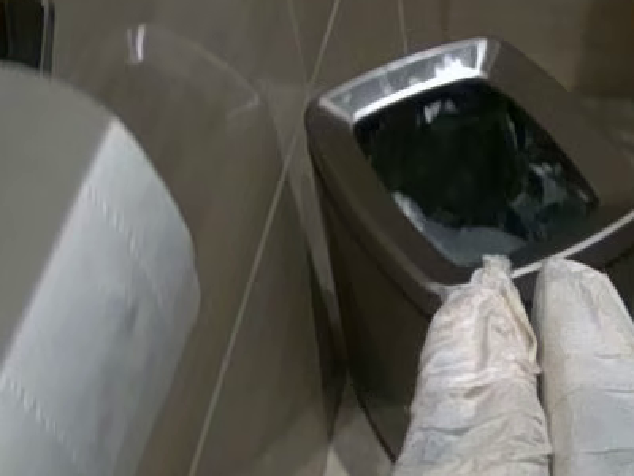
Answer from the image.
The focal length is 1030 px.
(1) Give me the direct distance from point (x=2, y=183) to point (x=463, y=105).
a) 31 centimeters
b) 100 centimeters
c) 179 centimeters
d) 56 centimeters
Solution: d
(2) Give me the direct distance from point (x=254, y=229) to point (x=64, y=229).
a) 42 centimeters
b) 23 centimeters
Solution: a
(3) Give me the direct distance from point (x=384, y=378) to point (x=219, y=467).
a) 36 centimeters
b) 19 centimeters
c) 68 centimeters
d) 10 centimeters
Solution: b
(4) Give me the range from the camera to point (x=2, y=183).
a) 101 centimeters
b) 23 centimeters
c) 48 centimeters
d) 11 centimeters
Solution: b
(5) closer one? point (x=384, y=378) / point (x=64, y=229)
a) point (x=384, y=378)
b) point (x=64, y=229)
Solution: b
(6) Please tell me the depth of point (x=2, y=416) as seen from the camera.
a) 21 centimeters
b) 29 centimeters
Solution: a
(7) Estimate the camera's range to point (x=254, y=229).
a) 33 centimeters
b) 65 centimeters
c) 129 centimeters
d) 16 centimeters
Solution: b
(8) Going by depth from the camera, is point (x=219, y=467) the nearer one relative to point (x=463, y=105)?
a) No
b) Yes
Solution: b
